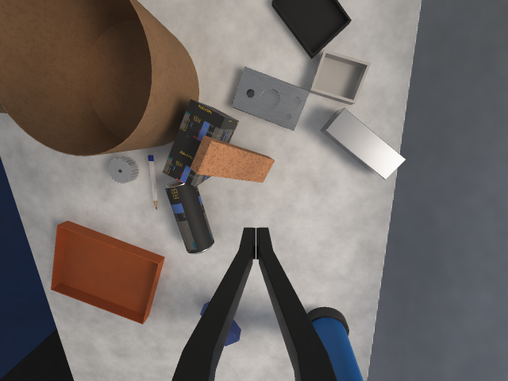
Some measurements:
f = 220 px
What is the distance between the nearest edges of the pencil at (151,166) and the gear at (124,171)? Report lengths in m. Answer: 0.024 m
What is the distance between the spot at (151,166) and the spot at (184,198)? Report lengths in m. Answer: 0.099 m
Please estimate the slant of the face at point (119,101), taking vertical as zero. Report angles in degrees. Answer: 90°
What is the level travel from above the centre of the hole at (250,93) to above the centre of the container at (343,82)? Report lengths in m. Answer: 0.136 m
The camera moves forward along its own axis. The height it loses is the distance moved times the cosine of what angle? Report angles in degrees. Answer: 16°
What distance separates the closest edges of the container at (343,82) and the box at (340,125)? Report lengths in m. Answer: 0.013 m
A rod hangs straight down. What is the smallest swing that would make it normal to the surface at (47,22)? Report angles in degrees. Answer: 90°
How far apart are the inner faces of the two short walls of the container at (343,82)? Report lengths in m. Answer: 0.062 m
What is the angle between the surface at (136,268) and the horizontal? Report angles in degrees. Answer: 0°
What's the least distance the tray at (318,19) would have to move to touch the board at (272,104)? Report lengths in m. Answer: 0.046 m
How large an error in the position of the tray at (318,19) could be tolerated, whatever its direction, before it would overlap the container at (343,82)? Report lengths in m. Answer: 0.005 m
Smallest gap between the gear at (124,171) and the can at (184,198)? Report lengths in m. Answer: 0.068 m
